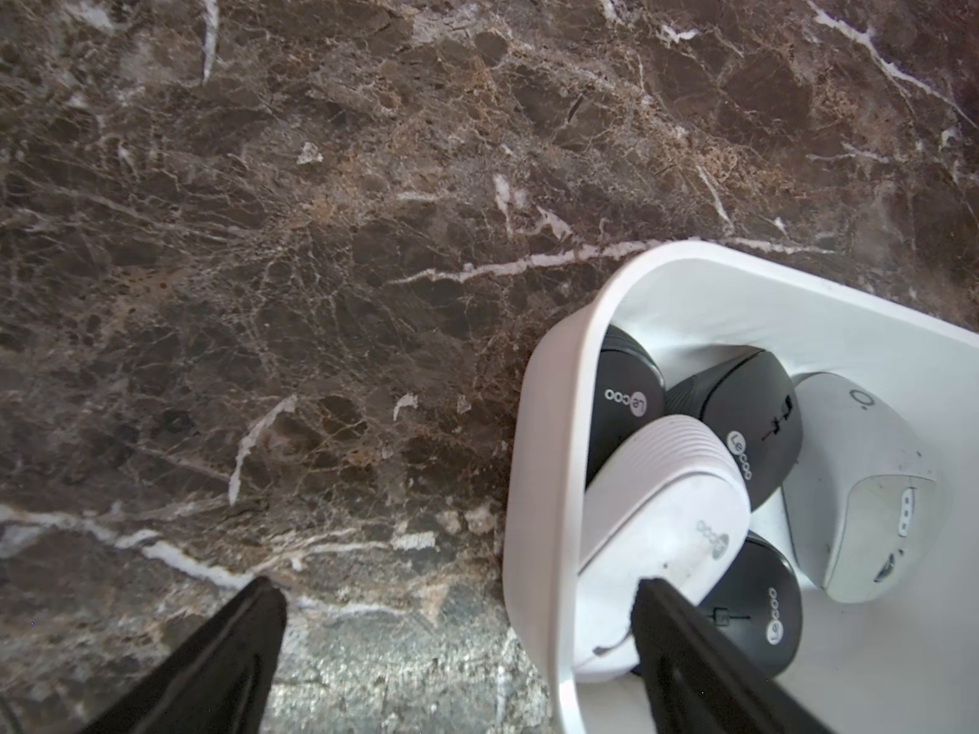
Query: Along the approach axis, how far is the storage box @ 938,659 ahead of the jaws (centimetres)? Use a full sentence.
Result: Ignoring sideways offset, the storage box @ 938,659 is ahead of the fingertips along the approach axis by 5.2 cm.
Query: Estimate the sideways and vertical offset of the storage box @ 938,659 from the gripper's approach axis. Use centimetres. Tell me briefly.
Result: Go 22.7 cm right and 11.6 cm down.
